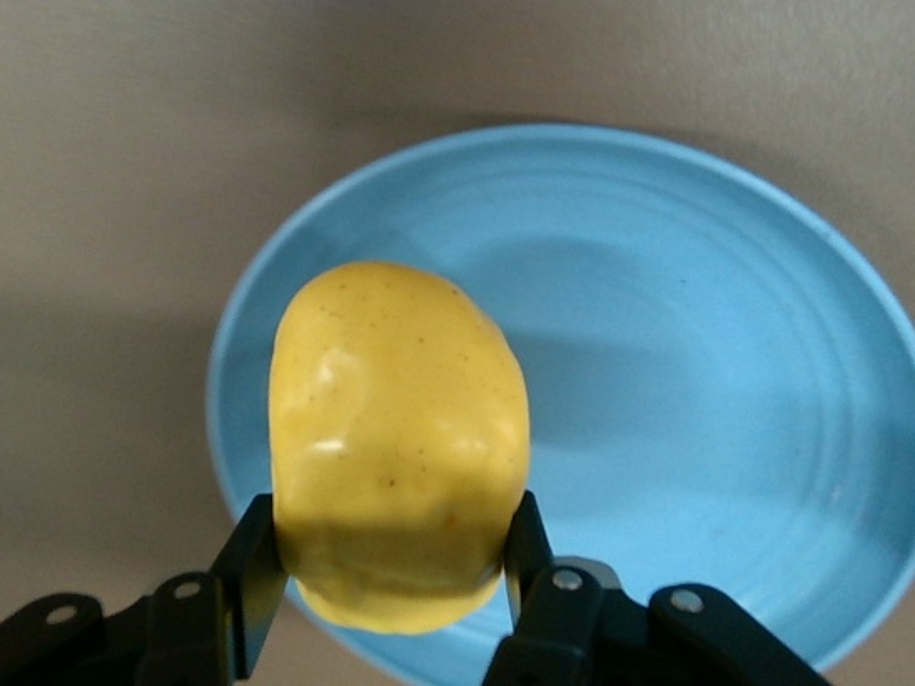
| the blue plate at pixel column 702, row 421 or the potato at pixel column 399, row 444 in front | potato |
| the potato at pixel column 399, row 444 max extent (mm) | 84 |
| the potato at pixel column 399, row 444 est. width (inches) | 2.2 |
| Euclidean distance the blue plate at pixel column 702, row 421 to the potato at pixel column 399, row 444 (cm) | 9.6 |
